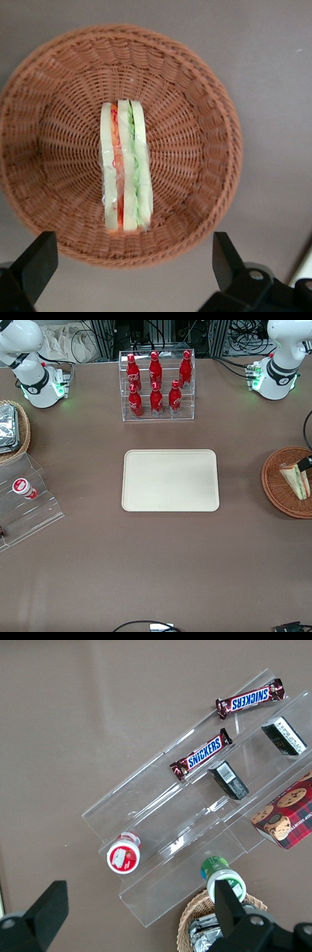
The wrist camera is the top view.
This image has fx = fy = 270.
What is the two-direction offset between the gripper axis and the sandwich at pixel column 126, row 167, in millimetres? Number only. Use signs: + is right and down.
[-20, -13]
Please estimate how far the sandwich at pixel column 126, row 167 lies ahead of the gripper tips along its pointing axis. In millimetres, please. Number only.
133
